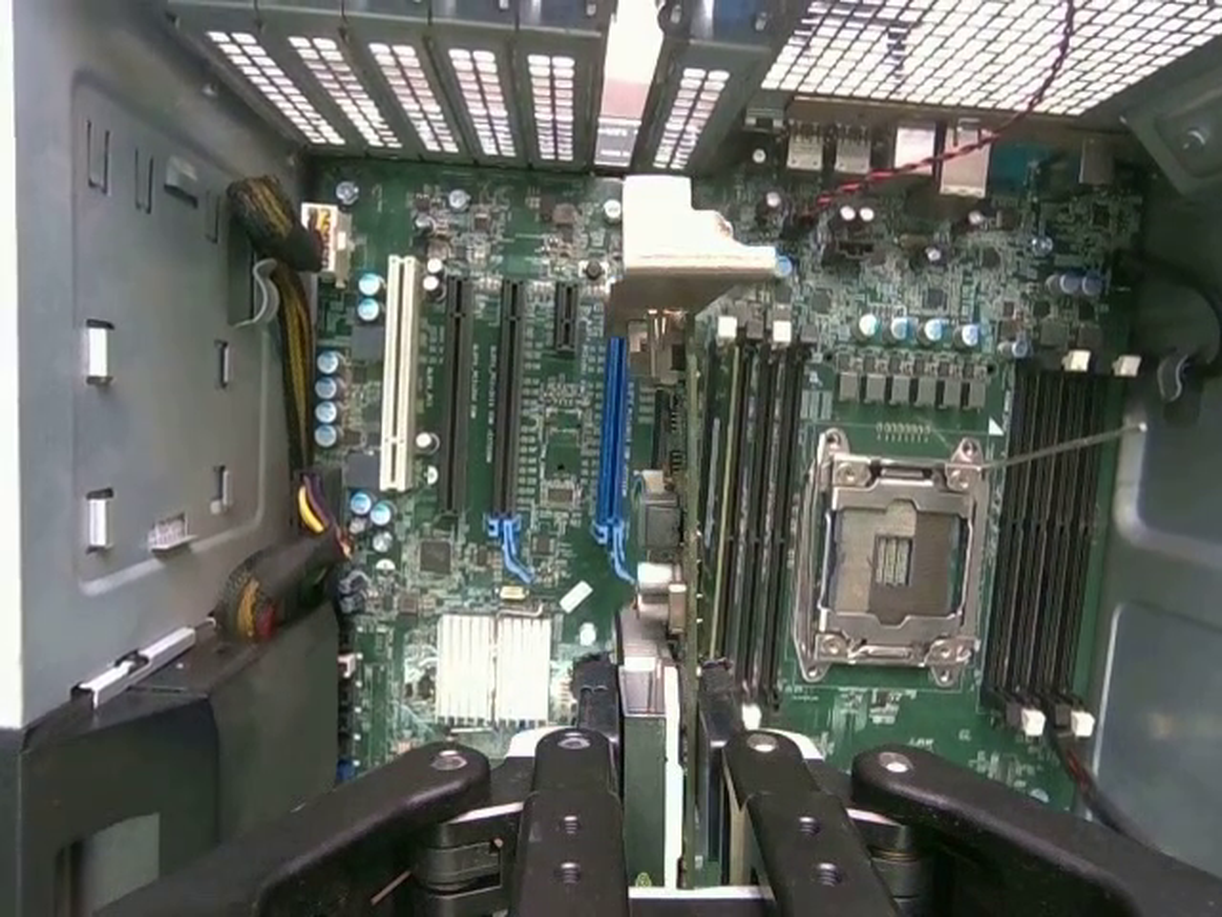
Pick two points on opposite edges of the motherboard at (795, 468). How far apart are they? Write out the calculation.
Real span ≈ 31.7 cm
Edge pixels: (319, 453), (1111, 479)
Span in the image = √((1111 − 319)² + (479 − 453)²) = 792 px
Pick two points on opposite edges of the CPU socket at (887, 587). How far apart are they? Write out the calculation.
Real span ≈ 8.3 cm
Edge pixels: (882, 663), (897, 457)
Span in the image = √((897 − 882)² + (663 − 457)²) = 207 px
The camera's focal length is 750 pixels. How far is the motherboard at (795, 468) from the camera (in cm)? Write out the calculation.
Distance = focal length × real span ÷ span in the image = 750 × 31.7 ÷ 792 = 30.0 cm
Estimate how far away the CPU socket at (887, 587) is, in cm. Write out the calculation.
Distance = focal length × real span ÷ span in the image = 750 × 8.3 ÷ 207 = 30.1 cm
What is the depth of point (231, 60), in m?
0.199
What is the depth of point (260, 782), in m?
0.207
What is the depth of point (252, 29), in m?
0.182
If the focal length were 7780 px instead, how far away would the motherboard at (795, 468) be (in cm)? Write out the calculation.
Distance = focal length × real span ÷ span in the image = 7780 × 31.7 ÷ 792 = 311.4 cm
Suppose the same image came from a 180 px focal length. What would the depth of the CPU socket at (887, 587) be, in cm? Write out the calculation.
Distance = focal length × real span ÷ span in the image = 180 × 8.3 ÷ 207 = 7.2 cm
